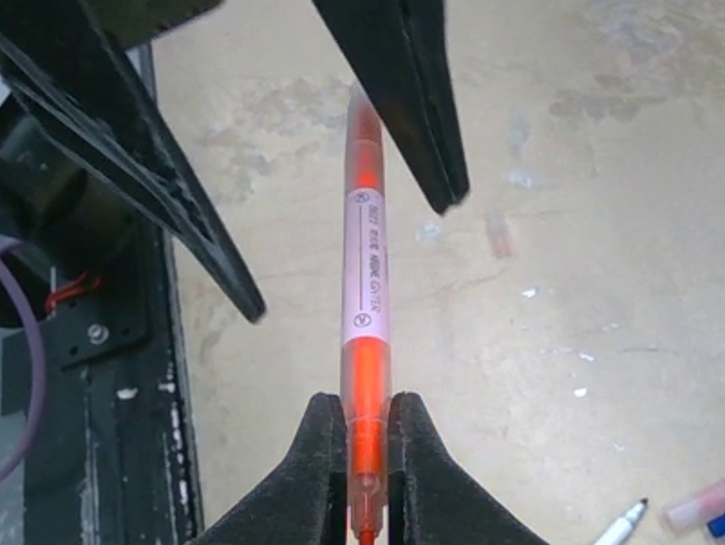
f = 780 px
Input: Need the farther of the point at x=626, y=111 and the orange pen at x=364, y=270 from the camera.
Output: the point at x=626, y=111
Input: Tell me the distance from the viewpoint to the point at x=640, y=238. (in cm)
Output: 46.7 centimetres
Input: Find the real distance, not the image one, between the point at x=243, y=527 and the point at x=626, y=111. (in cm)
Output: 49.6 centimetres
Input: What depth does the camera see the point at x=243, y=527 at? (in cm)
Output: 8.2 centimetres
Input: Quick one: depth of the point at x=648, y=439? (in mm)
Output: 403 millimetres
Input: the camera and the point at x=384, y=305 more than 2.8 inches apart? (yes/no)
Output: yes
